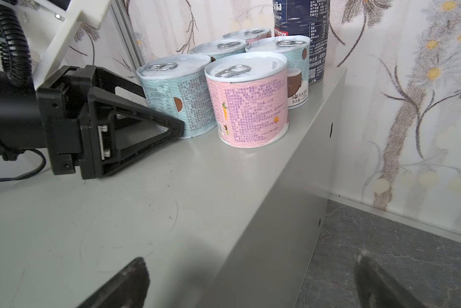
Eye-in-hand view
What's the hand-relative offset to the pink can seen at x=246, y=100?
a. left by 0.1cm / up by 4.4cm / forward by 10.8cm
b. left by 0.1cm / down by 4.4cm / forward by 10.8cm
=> a. left by 0.1cm / up by 4.4cm / forward by 10.8cm
